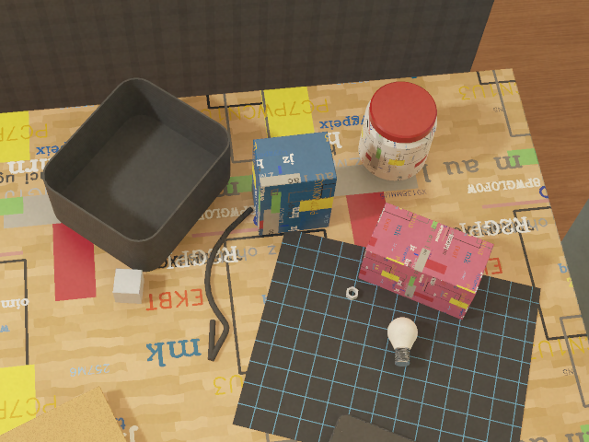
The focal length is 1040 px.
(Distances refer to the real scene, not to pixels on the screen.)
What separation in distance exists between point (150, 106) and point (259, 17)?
0.224 m

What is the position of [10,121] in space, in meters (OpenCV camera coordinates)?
(-0.351, -0.124, 1.275)

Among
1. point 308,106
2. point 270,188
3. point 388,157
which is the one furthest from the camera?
point 308,106

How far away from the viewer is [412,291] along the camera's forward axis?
3.843ft

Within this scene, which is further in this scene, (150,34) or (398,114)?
(150,34)

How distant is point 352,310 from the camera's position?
1181 mm

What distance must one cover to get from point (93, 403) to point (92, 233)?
0.652 ft

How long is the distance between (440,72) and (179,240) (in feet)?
1.850

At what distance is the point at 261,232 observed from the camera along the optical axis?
3.981ft

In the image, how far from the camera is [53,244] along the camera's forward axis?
1202 millimetres

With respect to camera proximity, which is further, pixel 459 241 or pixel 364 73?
pixel 364 73

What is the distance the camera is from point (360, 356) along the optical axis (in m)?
1.156

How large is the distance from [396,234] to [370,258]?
0.127 ft

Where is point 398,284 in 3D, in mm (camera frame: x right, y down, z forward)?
(118, 71, 1170)

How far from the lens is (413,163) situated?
4.029 ft

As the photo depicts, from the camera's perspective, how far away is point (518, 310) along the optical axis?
119.1 cm

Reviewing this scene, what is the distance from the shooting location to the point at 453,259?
1.132 meters
